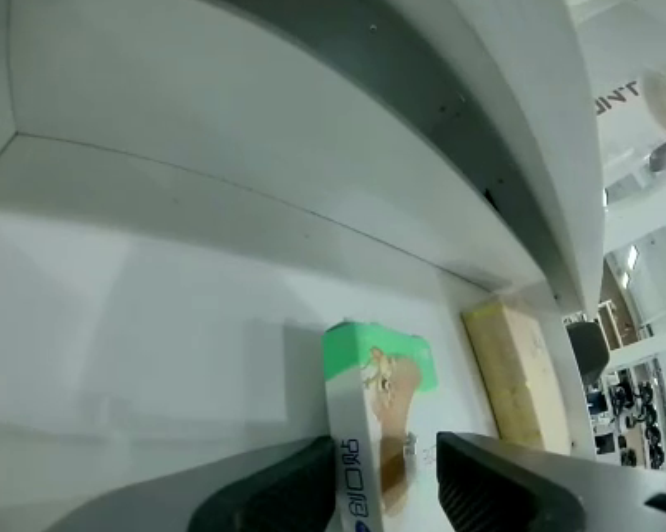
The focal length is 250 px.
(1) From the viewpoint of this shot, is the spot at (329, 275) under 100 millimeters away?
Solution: no
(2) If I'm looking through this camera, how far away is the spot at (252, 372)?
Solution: 100 millimeters
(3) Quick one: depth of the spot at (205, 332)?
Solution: 98 millimeters
